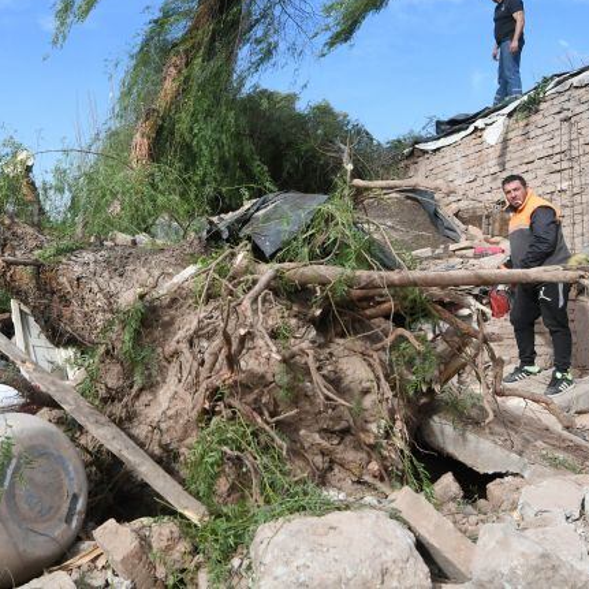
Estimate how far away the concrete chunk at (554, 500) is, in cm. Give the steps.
Edge pixels: (517, 501), (583, 499)
True size ≈ 31.2 cm
Size in pixels = √((583 - 517)² + (501 - 499)²) = 66 px
Focal length ≈ 760 px
Distance from the camera = focal length × true size / size in pixels = 760 × 31.2 / 66 = 359.3 cm
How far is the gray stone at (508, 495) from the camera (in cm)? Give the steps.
Edge pixels: (487, 484), (526, 484)
True size ≈ 20.8 cm
Size in pixels = 526 - 487 = 39 px
Distance from the camera = focal length × true size / size in pixels = 760 × 20.8 / 39 = 405.3 cm
